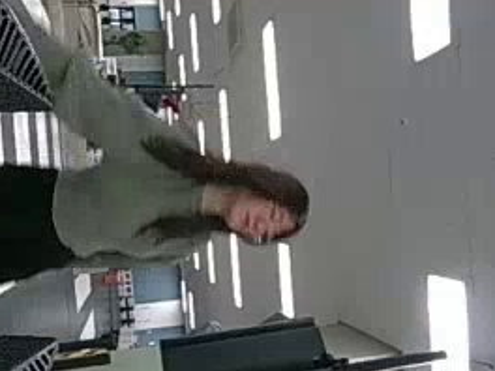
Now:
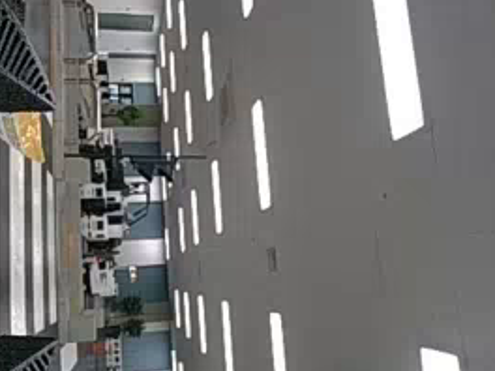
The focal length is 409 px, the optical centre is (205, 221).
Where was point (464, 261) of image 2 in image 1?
[480, 189]
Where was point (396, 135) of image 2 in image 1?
[418, 56]
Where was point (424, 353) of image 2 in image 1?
[431, 279]
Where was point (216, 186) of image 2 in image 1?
[224, 116]
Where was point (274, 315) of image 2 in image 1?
[282, 248]
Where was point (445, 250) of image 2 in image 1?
[461, 177]
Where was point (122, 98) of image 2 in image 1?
[124, 23]
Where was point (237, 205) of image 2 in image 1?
[245, 136]
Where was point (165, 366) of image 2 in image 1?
[175, 296]
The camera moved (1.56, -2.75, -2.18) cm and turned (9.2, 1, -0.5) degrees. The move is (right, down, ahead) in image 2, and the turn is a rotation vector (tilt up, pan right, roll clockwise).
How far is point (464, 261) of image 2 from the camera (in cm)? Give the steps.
Match in image 1: (480, 189)
Lens distortion: small
Corrected for the turn = (480, 189) rotated by (-9.2, -1, 0.5) degrees = (470, 257)
Disparity in x = 470 - 464 = 6 px, too small to triangulate
Depth by eye: about 191.1 cm
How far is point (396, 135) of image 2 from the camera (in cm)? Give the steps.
Match in image 1: (418, 56)
Lens distortion: small
Corrected for the turn = (418, 56) rotated by (-9.2, -1, 0.5) degrees = (400, 131)
Disparity in x = 400 - 396 = 4 px, too small to triangulate
Depth by eye: about 236.5 cm
